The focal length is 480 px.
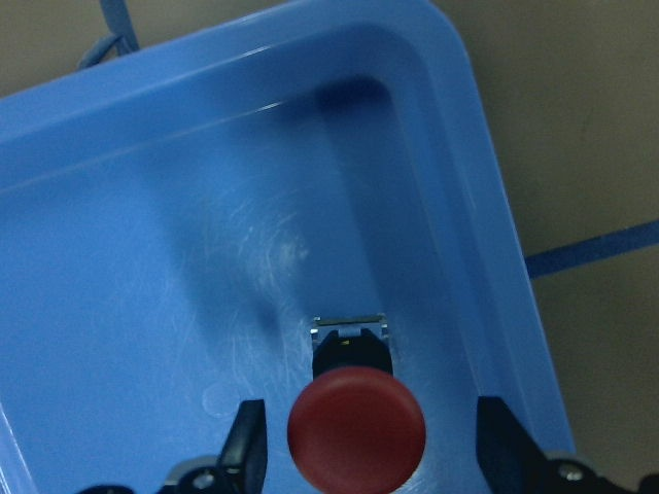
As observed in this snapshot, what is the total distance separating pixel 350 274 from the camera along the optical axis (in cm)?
19.9

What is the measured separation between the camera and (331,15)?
163mm

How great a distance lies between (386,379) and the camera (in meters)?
0.134

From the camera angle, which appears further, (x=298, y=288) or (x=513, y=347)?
(x=298, y=288)

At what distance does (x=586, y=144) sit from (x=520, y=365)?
0.314ft

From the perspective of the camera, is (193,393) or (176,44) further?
(193,393)

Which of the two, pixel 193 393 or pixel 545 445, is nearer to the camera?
pixel 545 445

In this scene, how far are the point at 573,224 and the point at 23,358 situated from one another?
0.243 meters

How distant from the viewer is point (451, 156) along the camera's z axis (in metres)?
0.172

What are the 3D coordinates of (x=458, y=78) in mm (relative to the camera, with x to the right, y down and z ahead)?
(44, -59, 166)

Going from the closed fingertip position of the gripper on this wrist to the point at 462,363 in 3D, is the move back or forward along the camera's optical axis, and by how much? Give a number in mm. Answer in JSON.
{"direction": "forward", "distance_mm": 43}

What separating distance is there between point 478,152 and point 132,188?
138mm

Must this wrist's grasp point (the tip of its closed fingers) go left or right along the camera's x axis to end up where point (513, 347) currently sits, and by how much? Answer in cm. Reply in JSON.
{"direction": "right", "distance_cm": 5.5}

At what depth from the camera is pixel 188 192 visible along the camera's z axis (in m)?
0.198

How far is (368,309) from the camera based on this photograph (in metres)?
0.201

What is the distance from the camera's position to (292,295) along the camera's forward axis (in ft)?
0.660

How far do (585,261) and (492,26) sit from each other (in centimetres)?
10.5

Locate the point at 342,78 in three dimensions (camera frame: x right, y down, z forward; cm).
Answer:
(0.4, -6.7, 18.6)

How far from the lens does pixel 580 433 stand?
0.212m

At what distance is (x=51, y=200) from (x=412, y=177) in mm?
150

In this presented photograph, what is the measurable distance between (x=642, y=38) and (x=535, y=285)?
10.9cm

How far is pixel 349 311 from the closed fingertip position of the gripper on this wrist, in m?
0.052

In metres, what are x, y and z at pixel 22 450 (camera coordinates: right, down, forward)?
(-0.138, 0.090, 0.211)

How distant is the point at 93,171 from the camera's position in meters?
0.194

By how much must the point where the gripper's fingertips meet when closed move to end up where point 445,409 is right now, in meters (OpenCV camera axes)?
(0.036, 0.011, 0.045)
